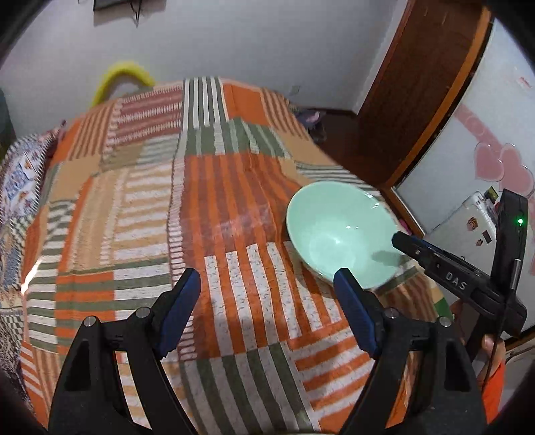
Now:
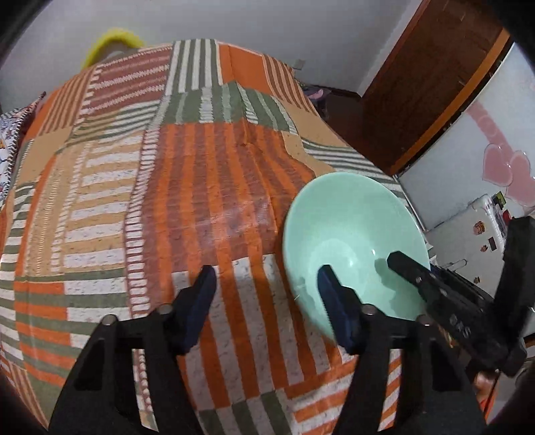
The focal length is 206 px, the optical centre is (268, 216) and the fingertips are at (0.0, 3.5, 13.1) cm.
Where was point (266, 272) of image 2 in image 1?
[269, 253]
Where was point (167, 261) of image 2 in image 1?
[200, 250]
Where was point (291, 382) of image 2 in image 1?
[292, 336]
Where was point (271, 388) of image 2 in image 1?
[276, 340]
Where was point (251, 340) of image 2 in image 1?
[260, 298]
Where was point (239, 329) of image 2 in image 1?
[252, 290]
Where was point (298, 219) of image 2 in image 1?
[294, 217]
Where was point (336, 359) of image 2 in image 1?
[326, 319]
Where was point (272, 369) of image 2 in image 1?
[276, 325]
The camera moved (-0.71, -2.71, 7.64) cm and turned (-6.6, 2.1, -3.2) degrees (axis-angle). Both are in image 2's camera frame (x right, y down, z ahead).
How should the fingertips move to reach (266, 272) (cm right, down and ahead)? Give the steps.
In image 1: (269, 253)
Lens distortion: small
Without the rotation = (269, 253) rotated by (6.6, -2.1, 3.2) degrees = (260, 229)
Shift in y = 229 − 272 = -43 px
Pixels from centre = 229 − 216 = 13 px
Depth = (focal length × move down − pixels from centre × move ahead) / shift = (206 × (-2.71) − 13 × 7.64) / (-43) = (-558.26 − 99.32) / (-43) = -657.58 / (-43) = 15.3 cm
Right of the camera = (x − centre x) × depth / focal length = (266 − 268) × 15.3 / 206 = -0.1 cm
Down from the camera = (y − centre y) × depth / focal length = (272 − 216) × 15.3 / 206 = 4.2 cm
Offset = (right, down, depth) − fingertips = (-0.1, 4.2, 15.3) − (0.0, 3.5, 13.1) = (-0.1, 0.7, 2.2) cm
If I closed now, would that point be between the fingertips? no
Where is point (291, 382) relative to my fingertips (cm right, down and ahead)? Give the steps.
In image 1: (292, 336)
Lens distortion: too large to triangulate
Depth by eye ≈ 12.0 cm
Right of the camera ≈ 1.8 cm
Down from the camera ≈ 12.8 cm
Offset = (right, down, depth) − fingertips = (1.8, 12.8, 12.0) − (0.0, 3.5, 13.1) = (1.8, 9.3, -1.1) cm
If I closed now, would that point be between the fingertips? no
